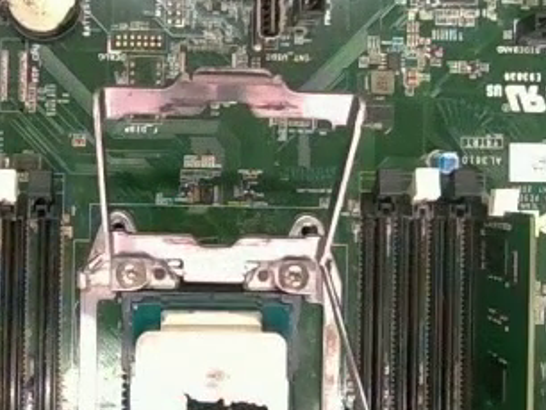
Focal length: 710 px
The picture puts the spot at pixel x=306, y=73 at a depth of 211 millimetres.
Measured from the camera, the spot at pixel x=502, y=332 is 200 millimetres away.
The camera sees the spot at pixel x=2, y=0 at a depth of 190 millimetres.
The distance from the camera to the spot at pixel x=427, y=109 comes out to 216 millimetres.
